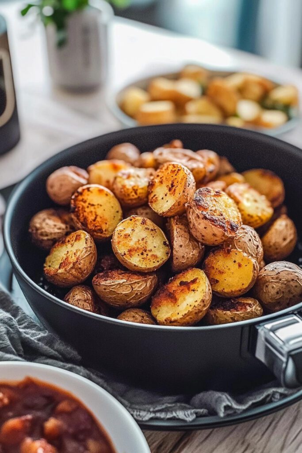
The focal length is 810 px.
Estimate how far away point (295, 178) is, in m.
0.721
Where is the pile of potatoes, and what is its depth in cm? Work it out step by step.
Position in the image: (211, 100)
Edges: (121, 98), (298, 101)
Apparent size = √((298 − 121)² + (101 − 98)²) = 177 px
Physical size ≈ 20.9 cm
Distance = focal length × physical size / apparent size = 810 × 20.9 / 177 = 95.6 cm
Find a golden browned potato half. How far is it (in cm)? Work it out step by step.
Position in the image: (124, 287)
Edges: (93, 287), (155, 288)
Apparent size = √((155 − 93)² + (288 − 287)²) = 62 px
Physical size ≈ 4.7 cm
Distance = focal length × physical size / apparent size = 810 × 4.7 / 62 = 61.4 cm
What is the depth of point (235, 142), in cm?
75.3
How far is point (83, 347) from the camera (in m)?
0.601
